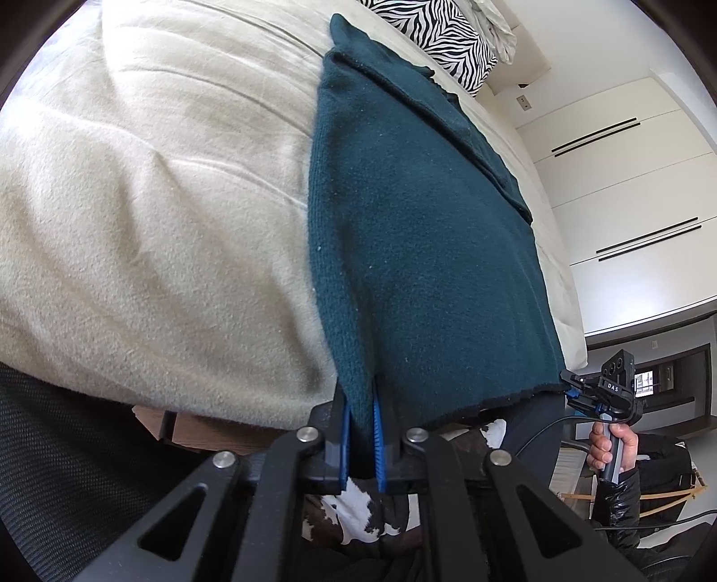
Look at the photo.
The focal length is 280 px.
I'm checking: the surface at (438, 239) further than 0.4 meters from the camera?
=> Nope
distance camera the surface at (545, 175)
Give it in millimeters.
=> 1769 millimeters
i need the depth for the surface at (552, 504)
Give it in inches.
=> 1.7 inches
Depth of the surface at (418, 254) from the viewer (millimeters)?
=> 190 millimeters
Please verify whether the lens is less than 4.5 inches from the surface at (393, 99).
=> Nope
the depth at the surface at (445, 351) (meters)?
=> 0.186 meters
